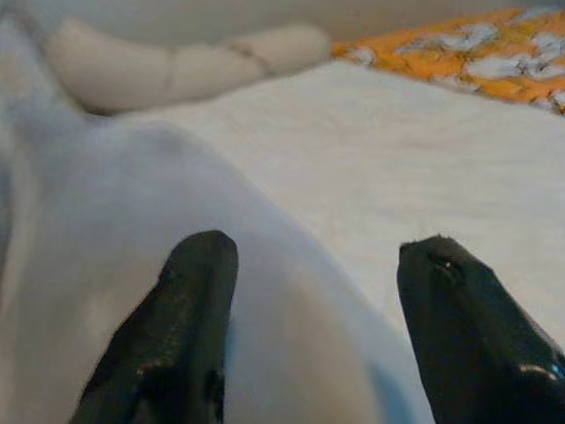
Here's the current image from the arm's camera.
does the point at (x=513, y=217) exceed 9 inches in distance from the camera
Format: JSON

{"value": true}

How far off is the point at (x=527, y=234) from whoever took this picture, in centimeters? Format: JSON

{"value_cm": 47.2}

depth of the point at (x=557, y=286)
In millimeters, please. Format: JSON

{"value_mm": 400}

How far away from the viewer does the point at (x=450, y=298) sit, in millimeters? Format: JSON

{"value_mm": 74}

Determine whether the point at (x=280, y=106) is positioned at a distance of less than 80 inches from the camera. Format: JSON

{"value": true}

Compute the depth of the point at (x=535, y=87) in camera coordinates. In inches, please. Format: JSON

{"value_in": 32.8}

